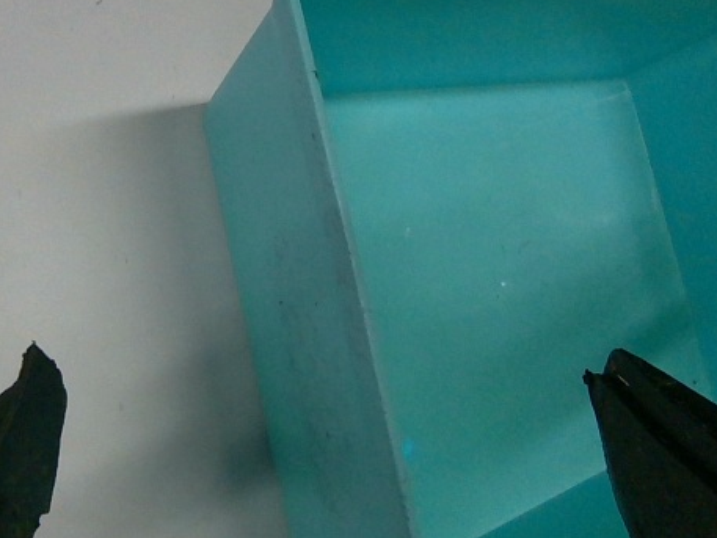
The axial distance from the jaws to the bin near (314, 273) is 8 centimetres.
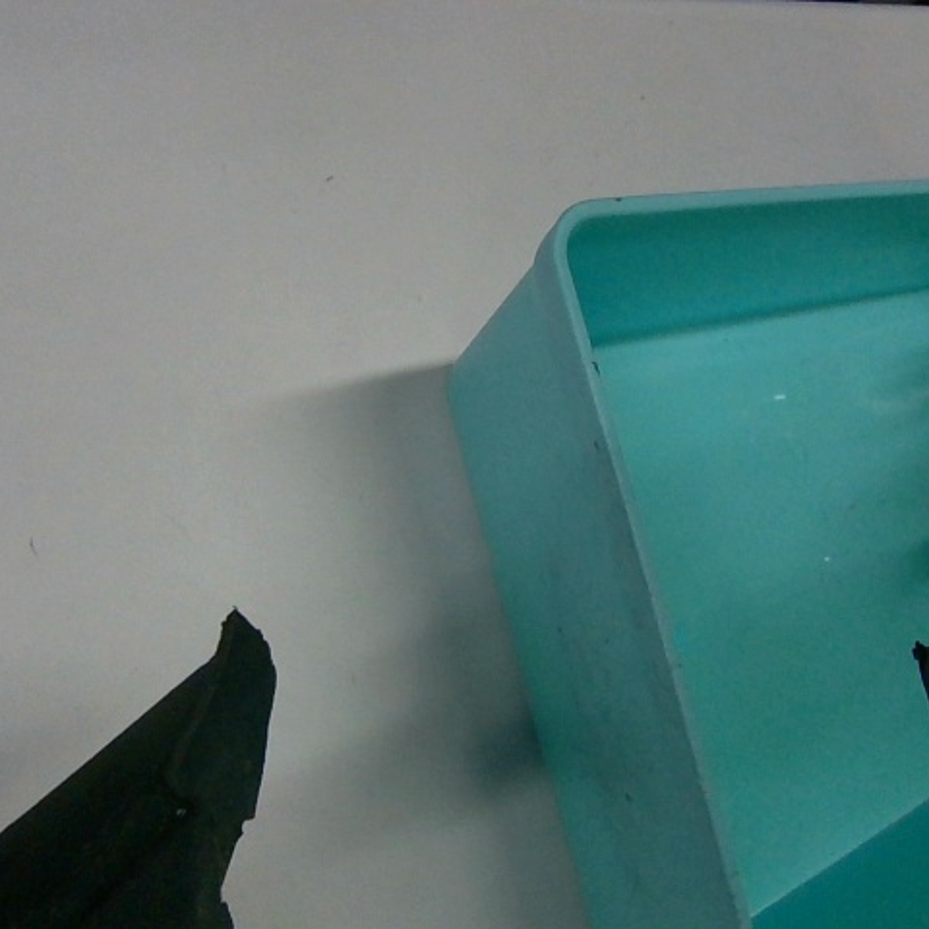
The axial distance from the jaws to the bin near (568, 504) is 9 centimetres.
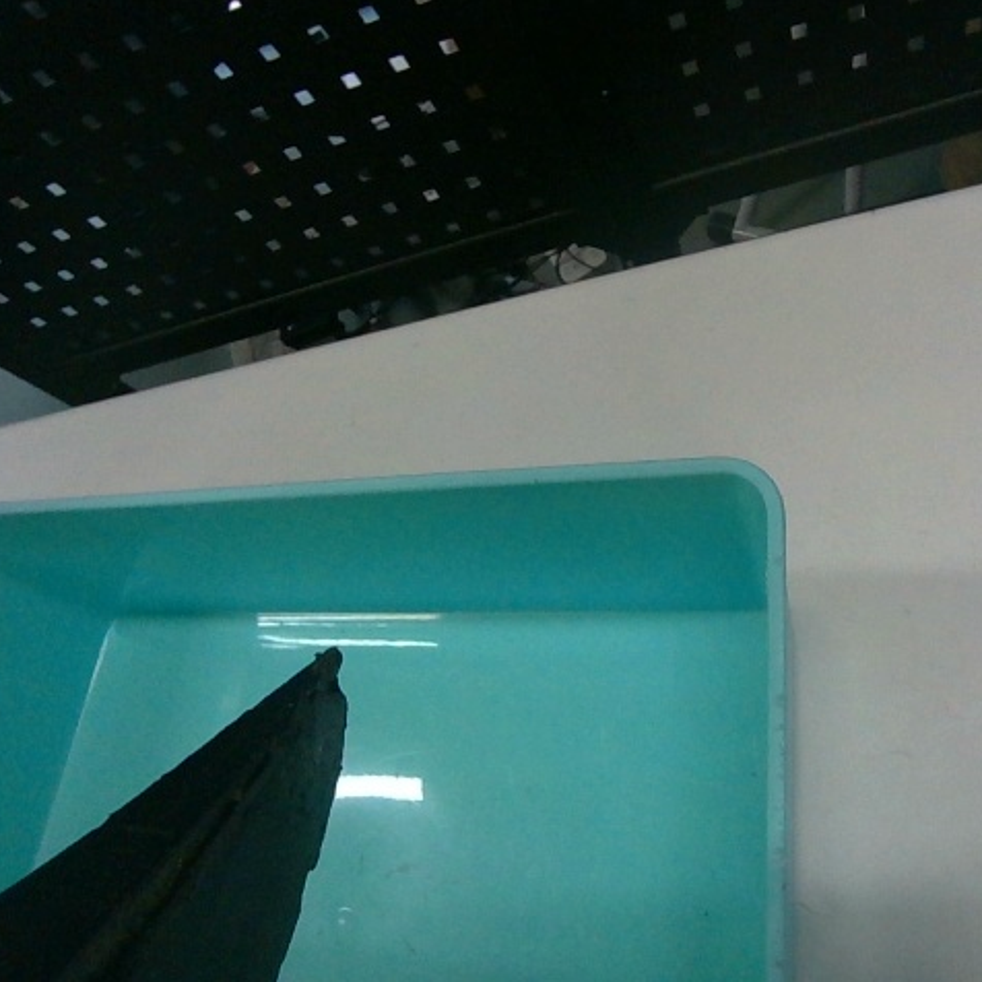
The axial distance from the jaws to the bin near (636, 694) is 13 centimetres.
